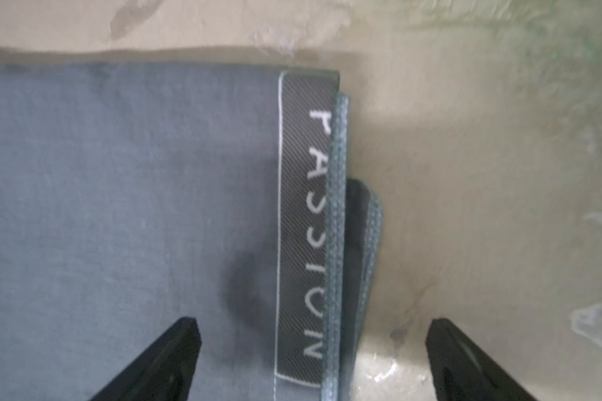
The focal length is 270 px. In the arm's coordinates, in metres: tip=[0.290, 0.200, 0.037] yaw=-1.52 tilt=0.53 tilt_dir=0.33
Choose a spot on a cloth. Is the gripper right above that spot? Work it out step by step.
Cloth: at (133, 188)
Going straight down, the gripper lands at: (320, 317)
Error right in the picture ≈ -0.080 m
Error up in the picture ≈ 0.049 m
Picture right, in the arm's axes = (cos(yaw), sin(yaw)) = (cos(-1.52), sin(-1.52)) = (0.051, -0.999)
Picture up, in the arm's axes = (-sin(yaw), cos(yaw)) = (0.999, 0.051)
Move = error right * picture right + error up * picture up = -0.080 * (0.051, -0.999) + 0.049 * (0.999, 0.051) = (0.045, 0.082) m
New position = tip + move = (0.290, 0.200) + (0.045, 0.082) = (0.335, 0.282) m
Length of the move = sqrt(0.045^2 + 0.082^2) = 0.094 m
Lined up (within 0.02 m)? 0.094 >= 0.02, so no
